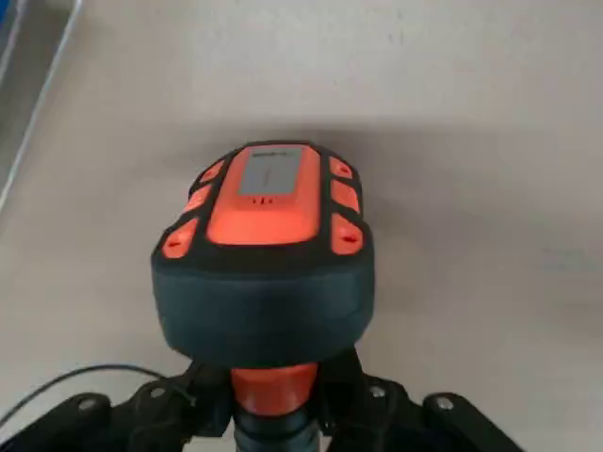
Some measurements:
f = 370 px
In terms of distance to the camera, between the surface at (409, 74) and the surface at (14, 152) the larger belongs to the surface at (14, 152).
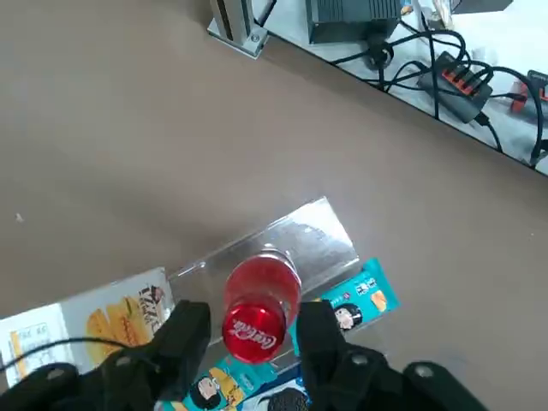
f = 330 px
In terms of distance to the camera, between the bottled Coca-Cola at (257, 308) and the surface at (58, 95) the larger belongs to the surface at (58, 95).
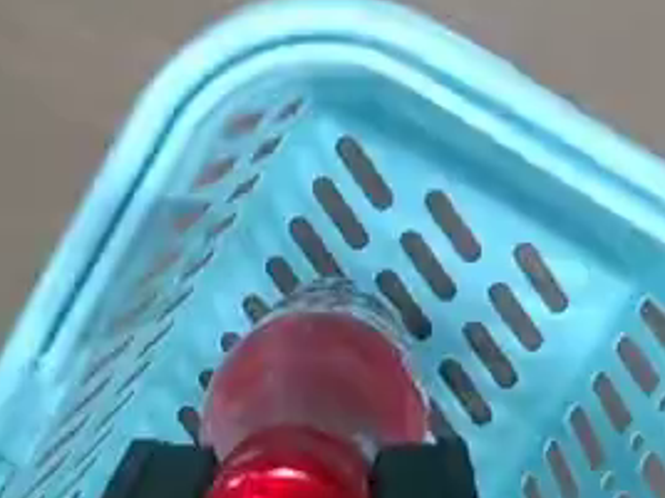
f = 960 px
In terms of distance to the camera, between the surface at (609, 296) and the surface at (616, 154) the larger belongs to the surface at (609, 296).
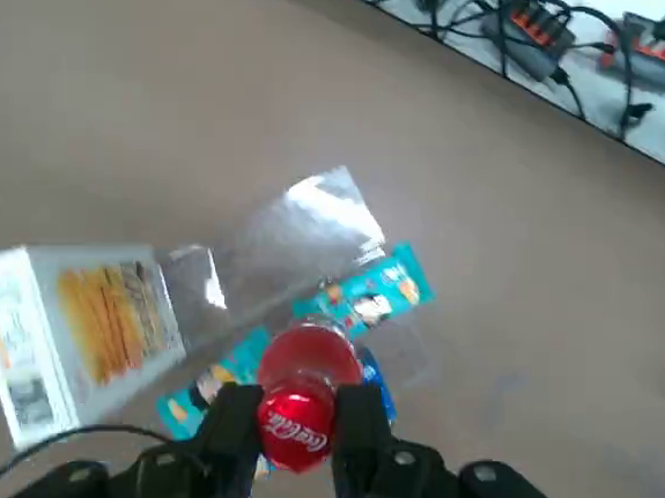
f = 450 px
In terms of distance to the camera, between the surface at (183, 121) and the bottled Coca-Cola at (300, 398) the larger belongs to the surface at (183, 121).
